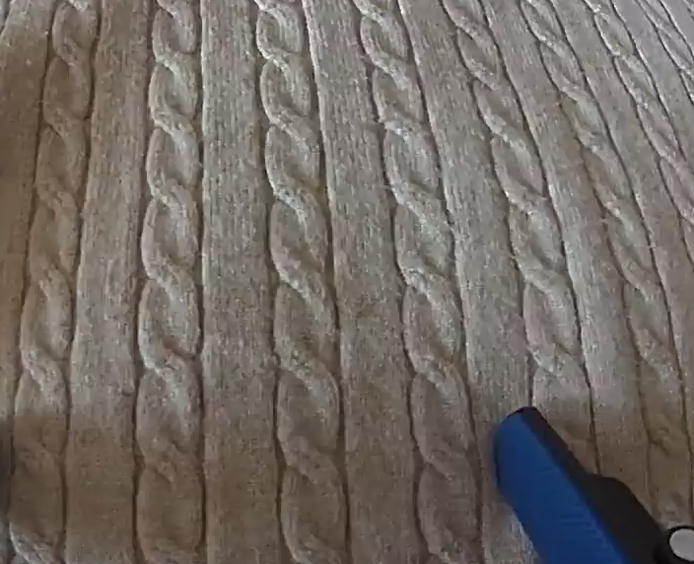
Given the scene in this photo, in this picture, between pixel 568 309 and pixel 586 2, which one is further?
pixel 586 2

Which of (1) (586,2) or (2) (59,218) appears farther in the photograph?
(1) (586,2)

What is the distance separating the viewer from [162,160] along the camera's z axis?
0.121 metres

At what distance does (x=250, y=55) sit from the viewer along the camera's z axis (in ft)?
0.438

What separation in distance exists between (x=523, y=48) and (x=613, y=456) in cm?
10.4

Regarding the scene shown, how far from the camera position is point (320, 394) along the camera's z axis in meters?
0.110

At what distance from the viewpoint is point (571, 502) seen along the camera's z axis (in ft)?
0.281

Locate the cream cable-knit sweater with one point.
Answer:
(249, 163)

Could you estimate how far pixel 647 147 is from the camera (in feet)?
0.476

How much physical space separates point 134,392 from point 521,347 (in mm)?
76

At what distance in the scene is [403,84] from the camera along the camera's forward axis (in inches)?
5.42

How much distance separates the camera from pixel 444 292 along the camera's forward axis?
0.121m

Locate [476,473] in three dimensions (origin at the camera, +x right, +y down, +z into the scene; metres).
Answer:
(0.025, 0.036, 0.109)

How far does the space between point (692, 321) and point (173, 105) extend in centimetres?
13.0

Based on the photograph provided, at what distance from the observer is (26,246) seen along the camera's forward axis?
0.111 metres

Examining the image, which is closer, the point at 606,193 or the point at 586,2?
the point at 606,193

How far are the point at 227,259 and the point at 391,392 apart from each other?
40 mm

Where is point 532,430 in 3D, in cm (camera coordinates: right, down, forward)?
(3.4, 2.6, 10.2)
